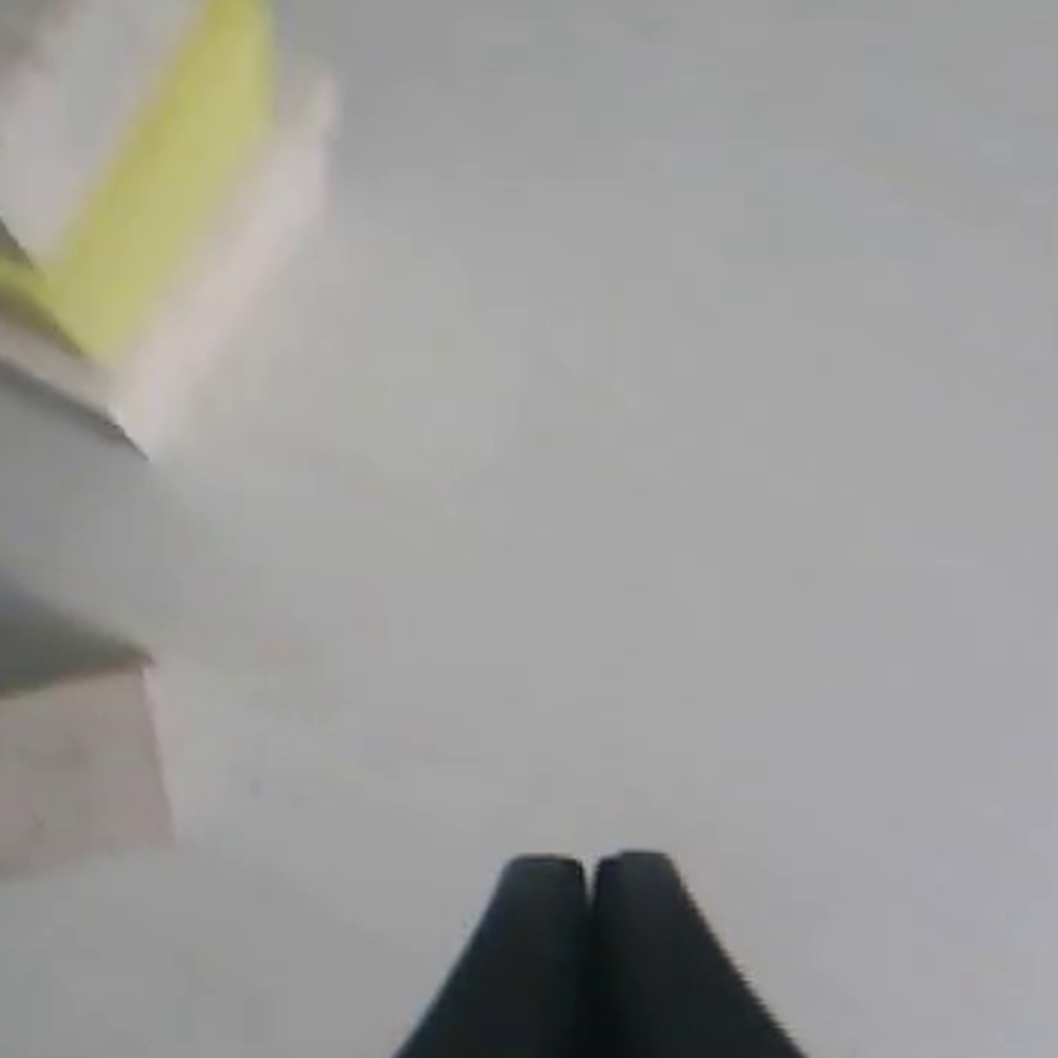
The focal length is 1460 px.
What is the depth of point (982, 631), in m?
0.381
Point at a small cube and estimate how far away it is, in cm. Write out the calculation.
Position in the image: (57, 762)
Opposite edges: (45, 687), (80, 855)
Size in pixels = √((80 - 45)² + (855 - 687)²) = 172 px
True size ≈ 3.5 cm
Distance = focal length · true size / size in pixels = 1460 · 3.5 / 172 = 29.7 cm
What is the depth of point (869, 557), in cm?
37.6
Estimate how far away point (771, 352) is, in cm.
37.5
